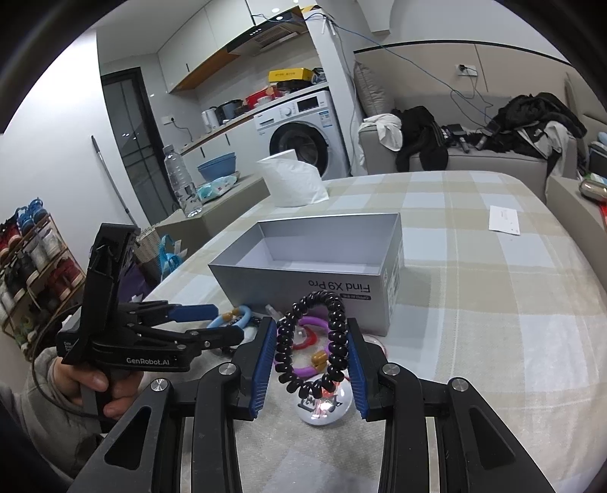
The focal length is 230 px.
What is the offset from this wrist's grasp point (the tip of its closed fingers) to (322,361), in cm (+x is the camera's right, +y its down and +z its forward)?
(0.8, 3.6, 3.3)

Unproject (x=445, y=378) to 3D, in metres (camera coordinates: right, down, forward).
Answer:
(0.095, 0.081, 0.130)

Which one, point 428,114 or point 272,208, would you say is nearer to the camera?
point 272,208

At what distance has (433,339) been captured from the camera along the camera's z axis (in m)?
0.160

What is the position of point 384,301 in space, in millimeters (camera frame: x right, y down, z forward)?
(52, 27, 159)

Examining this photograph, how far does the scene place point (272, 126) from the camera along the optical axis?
1.438 m

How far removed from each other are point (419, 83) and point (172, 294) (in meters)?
1.957

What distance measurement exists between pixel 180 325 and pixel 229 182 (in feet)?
1.962

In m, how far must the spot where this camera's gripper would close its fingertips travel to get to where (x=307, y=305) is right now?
0.013

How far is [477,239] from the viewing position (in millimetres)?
239

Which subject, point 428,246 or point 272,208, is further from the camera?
point 272,208

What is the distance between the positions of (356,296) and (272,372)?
94 mm

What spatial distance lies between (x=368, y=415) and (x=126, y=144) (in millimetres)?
2626

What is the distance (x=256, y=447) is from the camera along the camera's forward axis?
0.124 m

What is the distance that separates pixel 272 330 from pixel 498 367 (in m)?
0.161

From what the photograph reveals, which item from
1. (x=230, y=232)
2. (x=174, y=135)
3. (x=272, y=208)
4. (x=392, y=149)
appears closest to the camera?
(x=230, y=232)

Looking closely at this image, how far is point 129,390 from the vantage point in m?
0.140

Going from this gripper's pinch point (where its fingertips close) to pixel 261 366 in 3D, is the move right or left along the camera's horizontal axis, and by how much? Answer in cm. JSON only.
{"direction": "left", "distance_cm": 1.9}

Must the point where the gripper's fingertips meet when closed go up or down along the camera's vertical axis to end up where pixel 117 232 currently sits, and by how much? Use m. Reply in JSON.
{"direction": "up", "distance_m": 0.058}

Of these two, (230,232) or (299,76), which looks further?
(299,76)

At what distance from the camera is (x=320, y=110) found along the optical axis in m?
1.265

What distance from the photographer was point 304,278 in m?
0.179

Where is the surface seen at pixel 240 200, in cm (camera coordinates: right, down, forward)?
(-20.5, -18.6, 64.7)

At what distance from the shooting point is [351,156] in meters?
1.416

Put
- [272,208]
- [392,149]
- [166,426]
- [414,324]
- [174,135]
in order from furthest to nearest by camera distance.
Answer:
[174,135] → [392,149] → [272,208] → [414,324] → [166,426]

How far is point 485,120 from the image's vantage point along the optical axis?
1.011m

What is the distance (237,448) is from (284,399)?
0.181ft
